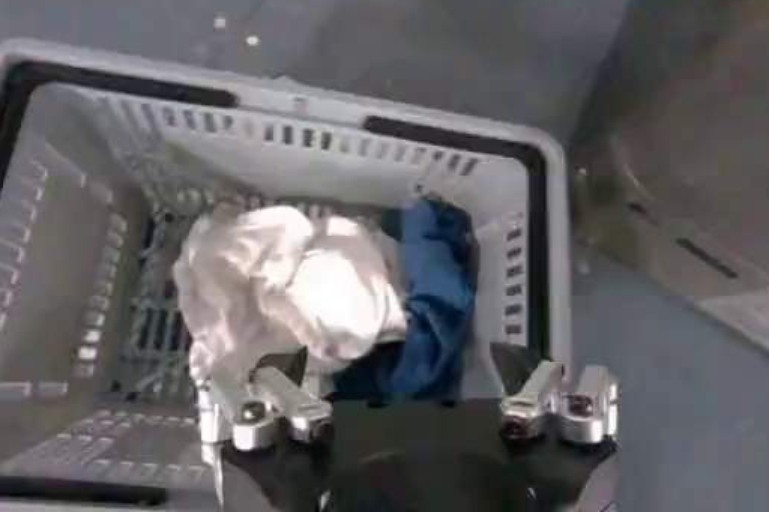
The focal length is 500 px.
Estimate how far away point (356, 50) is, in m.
0.67
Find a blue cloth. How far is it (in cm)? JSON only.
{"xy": [413, 368], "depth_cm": 43.5}
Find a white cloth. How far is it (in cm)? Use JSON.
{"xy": [283, 278], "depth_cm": 42.6}
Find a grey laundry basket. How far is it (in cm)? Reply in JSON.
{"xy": [105, 140], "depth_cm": 42.5}
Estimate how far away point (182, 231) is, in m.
0.54
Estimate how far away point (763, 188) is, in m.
0.47
